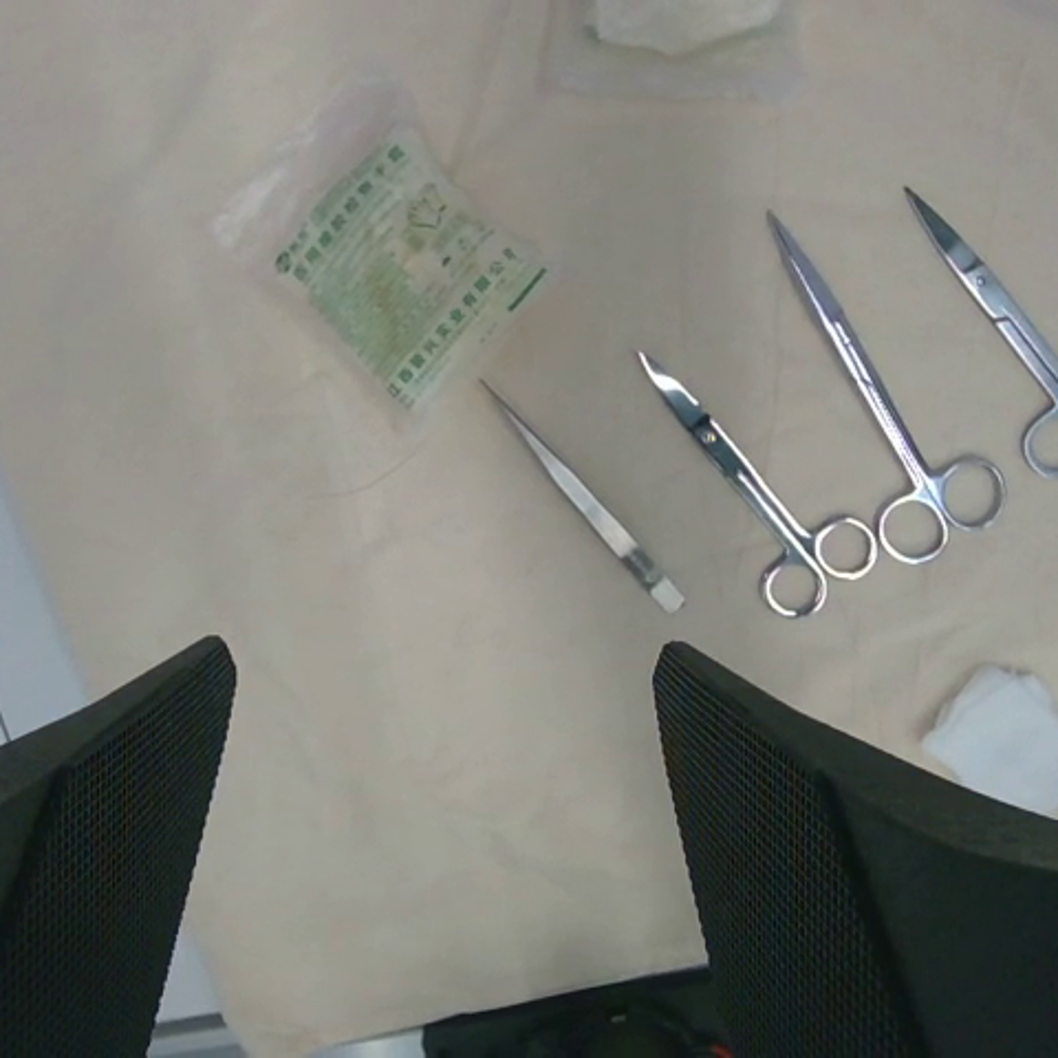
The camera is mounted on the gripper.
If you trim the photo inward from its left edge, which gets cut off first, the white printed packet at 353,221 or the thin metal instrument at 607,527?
the white printed packet

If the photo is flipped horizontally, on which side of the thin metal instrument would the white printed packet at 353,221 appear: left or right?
right

